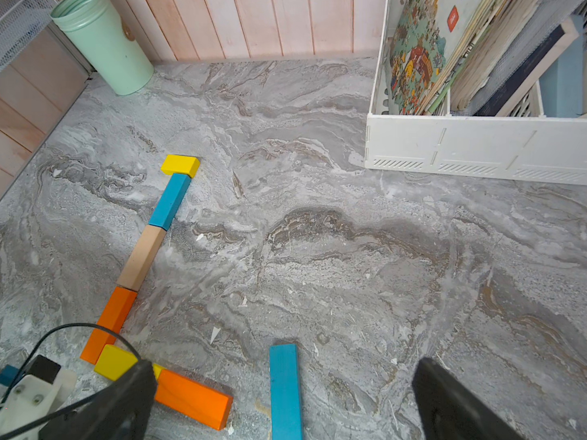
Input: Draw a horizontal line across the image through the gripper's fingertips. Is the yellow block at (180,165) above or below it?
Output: The yellow block at (180,165) appears above the gripper's fingertips in the image.
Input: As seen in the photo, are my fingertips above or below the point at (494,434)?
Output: The fingertips appear above the point at (494,434) in the photo.
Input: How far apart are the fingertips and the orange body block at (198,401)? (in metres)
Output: Something like 0.256 m.
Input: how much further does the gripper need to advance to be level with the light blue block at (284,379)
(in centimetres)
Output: About 12.1 cm.
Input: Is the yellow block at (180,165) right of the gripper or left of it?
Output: Left for the yellow block at (180,165).
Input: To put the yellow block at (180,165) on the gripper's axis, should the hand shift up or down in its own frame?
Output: It's down in the gripper's frame.
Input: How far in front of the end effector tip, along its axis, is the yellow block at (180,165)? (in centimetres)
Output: 38.9 cm in the pointing direction.
